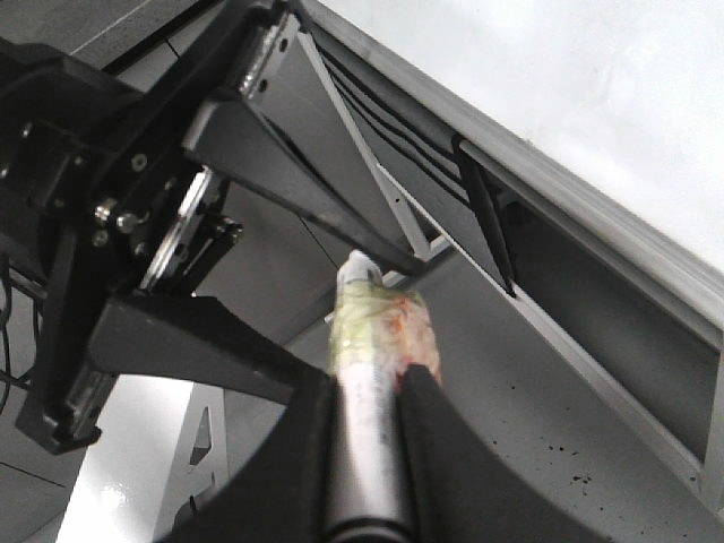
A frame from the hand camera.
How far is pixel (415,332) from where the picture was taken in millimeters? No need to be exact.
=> 125
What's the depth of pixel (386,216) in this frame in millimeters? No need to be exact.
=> 1258
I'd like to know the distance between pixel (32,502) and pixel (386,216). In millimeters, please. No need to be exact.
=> 1122
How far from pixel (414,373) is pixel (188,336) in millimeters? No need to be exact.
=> 75
